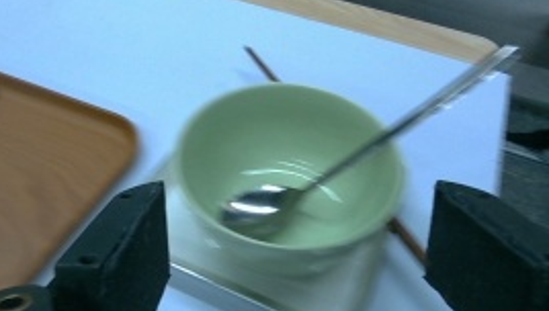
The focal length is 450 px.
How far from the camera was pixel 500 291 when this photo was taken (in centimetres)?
7.4

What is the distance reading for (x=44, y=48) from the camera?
398 mm

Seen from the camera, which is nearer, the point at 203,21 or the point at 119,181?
the point at 119,181

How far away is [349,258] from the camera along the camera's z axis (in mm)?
269

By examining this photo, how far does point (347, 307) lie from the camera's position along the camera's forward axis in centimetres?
24.6

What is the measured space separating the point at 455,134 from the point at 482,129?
0.024 metres

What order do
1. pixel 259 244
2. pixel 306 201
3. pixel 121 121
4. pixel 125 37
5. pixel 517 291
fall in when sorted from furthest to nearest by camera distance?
pixel 125 37, pixel 121 121, pixel 306 201, pixel 259 244, pixel 517 291

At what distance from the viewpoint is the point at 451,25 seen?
168.1 cm

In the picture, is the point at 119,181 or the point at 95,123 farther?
the point at 95,123

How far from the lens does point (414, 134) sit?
0.353m

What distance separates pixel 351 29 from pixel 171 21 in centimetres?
19.0

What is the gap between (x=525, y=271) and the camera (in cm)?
6.8

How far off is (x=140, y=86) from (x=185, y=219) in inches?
5.69

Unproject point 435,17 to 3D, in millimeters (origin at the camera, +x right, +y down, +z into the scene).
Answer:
(599, -514, 1709)

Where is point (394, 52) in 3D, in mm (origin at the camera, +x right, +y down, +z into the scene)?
(113, -97, 429)

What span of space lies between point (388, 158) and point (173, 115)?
17.6 centimetres

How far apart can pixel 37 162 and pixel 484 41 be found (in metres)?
0.455

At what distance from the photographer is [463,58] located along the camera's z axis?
0.470 meters

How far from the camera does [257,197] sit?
10.72 inches

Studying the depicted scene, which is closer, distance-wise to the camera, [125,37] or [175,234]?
[175,234]

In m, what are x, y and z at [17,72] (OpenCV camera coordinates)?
(-0.216, -0.070, 0.371)

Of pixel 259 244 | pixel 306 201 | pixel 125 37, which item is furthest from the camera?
pixel 125 37

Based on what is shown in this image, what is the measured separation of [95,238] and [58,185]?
24.4cm
